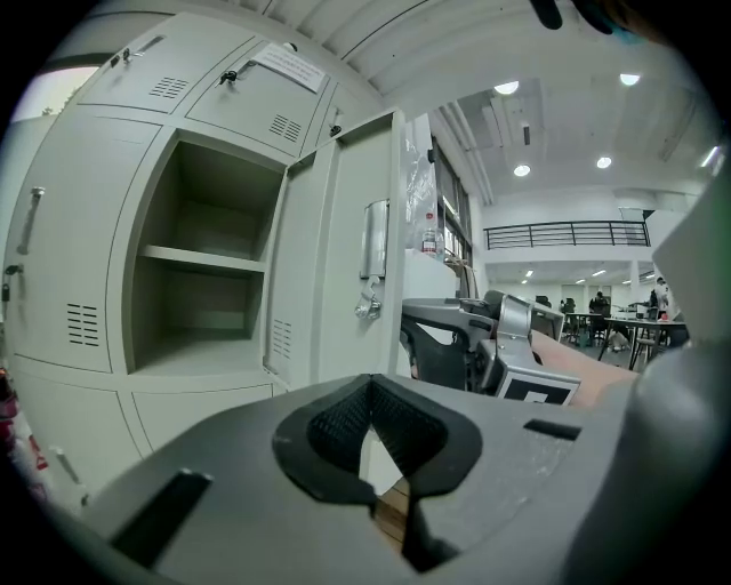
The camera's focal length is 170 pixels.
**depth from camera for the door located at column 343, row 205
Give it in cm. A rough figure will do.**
about 22 cm

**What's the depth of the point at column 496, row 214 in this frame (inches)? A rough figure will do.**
about 192 in

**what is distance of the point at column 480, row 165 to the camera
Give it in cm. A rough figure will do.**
about 365 cm

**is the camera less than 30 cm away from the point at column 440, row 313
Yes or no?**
yes

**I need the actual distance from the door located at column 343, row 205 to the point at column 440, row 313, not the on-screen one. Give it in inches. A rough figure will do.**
about 7 in

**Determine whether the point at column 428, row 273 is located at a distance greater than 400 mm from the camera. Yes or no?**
yes

